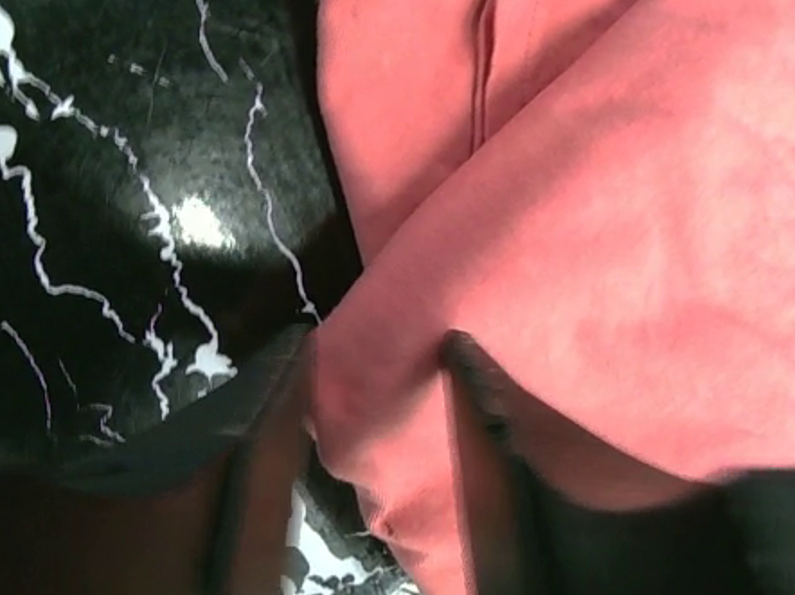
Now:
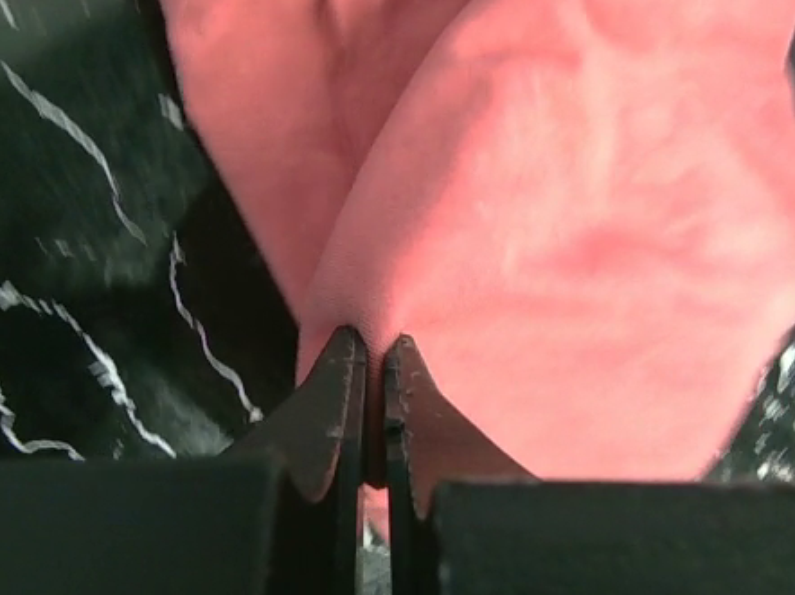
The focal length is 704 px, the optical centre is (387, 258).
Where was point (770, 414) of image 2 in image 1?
out of view
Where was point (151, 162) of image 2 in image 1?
out of view
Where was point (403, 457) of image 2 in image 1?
on the gripper
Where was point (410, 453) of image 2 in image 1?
on the gripper
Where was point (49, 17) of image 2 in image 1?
out of view
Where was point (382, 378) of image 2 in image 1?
on the gripper
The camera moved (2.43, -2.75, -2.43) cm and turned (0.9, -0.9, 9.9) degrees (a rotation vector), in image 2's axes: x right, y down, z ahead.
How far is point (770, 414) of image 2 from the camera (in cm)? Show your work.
Match in image 1: out of view, so can't triangulate
Depth by eye ≈ 33.8 cm
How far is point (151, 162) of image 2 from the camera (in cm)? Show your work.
Match in image 1: out of view, so can't triangulate
Depth by eye ≈ 19.4 cm
